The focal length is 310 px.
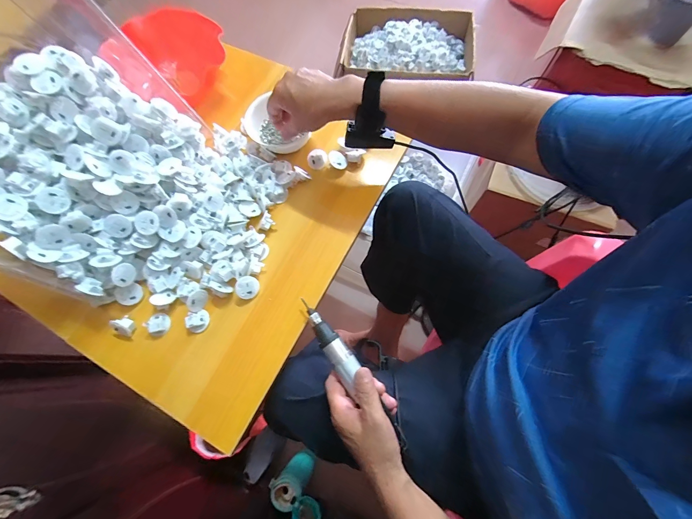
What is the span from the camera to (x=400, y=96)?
1.238 feet

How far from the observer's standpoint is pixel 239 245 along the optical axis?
1.540 ft

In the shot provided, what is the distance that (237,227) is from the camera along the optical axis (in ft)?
1.564

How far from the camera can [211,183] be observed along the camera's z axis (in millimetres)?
481

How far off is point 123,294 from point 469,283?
54.1 cm

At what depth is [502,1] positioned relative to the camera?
1.178 m

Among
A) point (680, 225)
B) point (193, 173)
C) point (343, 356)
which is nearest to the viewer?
point (680, 225)

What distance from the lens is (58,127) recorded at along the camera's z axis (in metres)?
0.388

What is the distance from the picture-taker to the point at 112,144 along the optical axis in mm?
417

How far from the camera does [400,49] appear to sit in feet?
3.407

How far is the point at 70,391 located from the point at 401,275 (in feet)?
2.398

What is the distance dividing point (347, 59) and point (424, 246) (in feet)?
3.011

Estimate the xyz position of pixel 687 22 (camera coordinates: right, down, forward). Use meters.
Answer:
(0.688, -0.478, 0.624)

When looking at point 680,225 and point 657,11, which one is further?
point 657,11

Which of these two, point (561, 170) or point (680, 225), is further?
point (561, 170)

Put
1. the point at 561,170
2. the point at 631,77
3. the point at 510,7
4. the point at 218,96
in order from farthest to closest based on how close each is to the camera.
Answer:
the point at 510,7 > the point at 631,77 > the point at 218,96 > the point at 561,170

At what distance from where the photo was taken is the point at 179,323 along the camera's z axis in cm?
45.1

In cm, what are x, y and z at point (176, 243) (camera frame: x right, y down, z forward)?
(-24.9, -2.3, 45.5)

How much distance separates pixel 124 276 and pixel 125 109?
23.0 centimetres

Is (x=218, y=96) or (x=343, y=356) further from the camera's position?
(x=218, y=96)

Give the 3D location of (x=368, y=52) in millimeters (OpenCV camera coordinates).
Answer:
(80, -724, 1086)

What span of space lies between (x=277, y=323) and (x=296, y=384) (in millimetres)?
89

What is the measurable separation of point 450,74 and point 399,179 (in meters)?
0.419
